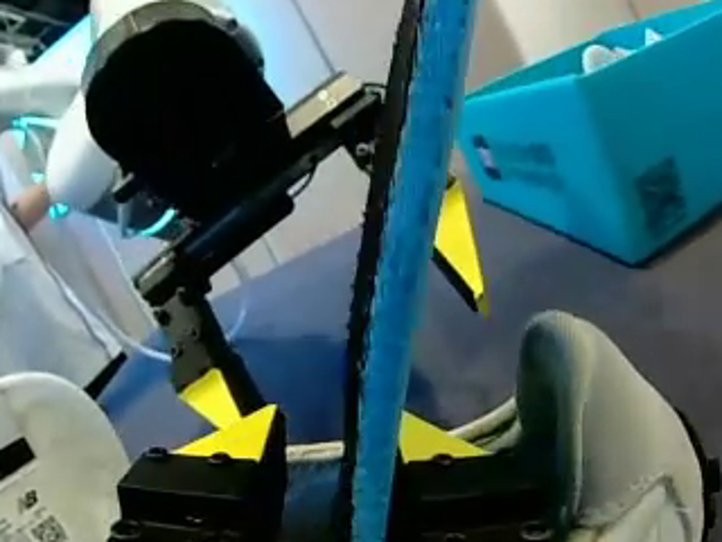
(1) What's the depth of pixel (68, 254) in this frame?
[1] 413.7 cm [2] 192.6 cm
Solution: [2] 192.6 cm
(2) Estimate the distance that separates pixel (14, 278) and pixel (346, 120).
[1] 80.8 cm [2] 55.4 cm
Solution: [1] 80.8 cm
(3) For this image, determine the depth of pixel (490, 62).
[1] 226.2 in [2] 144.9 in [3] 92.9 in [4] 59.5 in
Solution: [4] 59.5 in
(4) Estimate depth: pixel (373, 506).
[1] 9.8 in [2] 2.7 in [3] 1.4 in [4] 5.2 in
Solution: [2] 2.7 in
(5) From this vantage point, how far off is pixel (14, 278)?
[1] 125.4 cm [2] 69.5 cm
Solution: [2] 69.5 cm
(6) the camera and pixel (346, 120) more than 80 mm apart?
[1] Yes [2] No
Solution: [1] Yes
